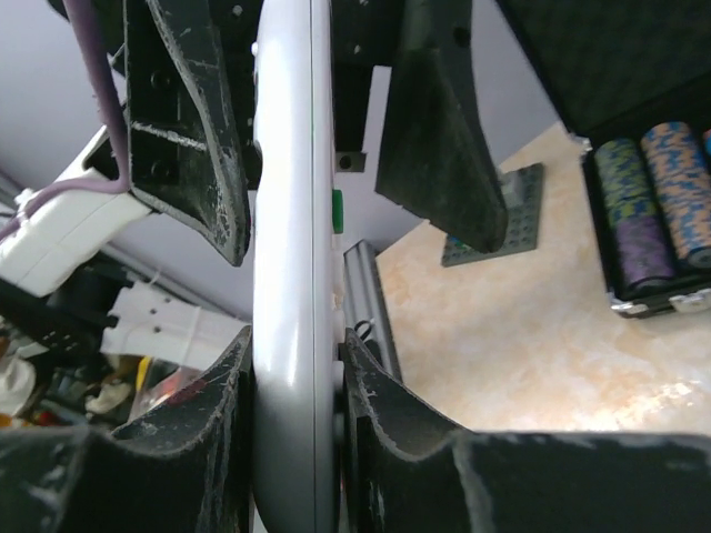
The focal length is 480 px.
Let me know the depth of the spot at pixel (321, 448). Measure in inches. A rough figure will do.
4 in
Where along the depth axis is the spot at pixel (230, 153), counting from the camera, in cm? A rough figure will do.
12 cm
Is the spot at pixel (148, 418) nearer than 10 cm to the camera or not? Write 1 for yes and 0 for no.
1
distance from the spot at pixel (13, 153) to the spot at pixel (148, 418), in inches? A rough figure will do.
30 in
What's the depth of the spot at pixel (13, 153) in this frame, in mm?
646 mm
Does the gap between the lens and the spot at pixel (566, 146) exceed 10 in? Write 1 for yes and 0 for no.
1
